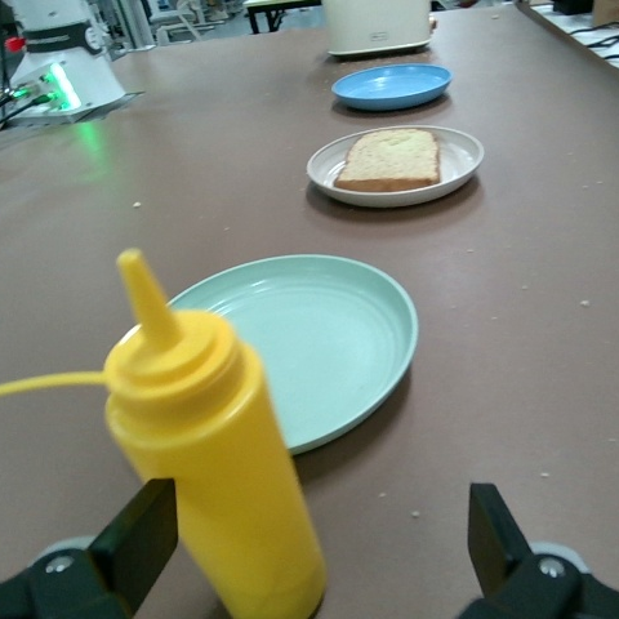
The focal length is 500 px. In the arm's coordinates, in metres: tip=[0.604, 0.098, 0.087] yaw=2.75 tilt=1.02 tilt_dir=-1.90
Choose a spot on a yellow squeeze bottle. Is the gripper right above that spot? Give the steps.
Yellow squeeze bottle: at (210, 451)
Going straight down, the gripper lands at: (361, 608)
Error right in the image ≈ -0.025 m
Error up in the image ≈ -0.009 m, ignoring height (the point only appears above the landing spot because of the viewpoint)
Image right, in the arm's axes = (cos(yaw), sin(yaw)) = (cos(2.75), sin(2.75)) = (-0.924, 0.382)
Image up, in the arm's axes = (-sin(yaw), cos(yaw)) = (-0.382, -0.924)
Move = error right · image right + error up · image up = -0.025 · (-0.924, 0.382) + (-0.009) · (-0.382, -0.924) = (0.027, -0.001) m
Target = tip + move = (0.604, 0.098) + (0.027, -0.001) = (0.631, 0.097) m
Length of the move = √(0.027² + (-0.001)²) = 0.027 m
Lined up (within 0.02 m)? 0.027 ≥ 0.02, so no
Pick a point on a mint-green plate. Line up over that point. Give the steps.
Mint-green plate: at (307, 335)
Going straight down, the gripper lands at: (361, 608)
Error right in the image ≈ -0.035 m
Error up in the image ≈ 0.184 m
Image right, in the arm's axes = (cos(yaw), sin(yaw)) = (cos(2.75), sin(2.75)) = (-0.924, 0.382)
Image up, in the arm's axes = (-sin(yaw), cos(yaw)) = (-0.382, -0.924)
Move = error right · image right + error up · image up = -0.035 · (-0.924, 0.382) + 0.184 · (-0.382, -0.924) = (-0.038, -0.183) m
Target = tip + move = (0.604, 0.098) + (-0.038, -0.183) = (0.566, -0.085) m
Length of the move = √((-0.038)² + (-0.183)²) = 0.187 m
Already lined up (within 0.02 m)? 0.187 ≥ 0.02, so no
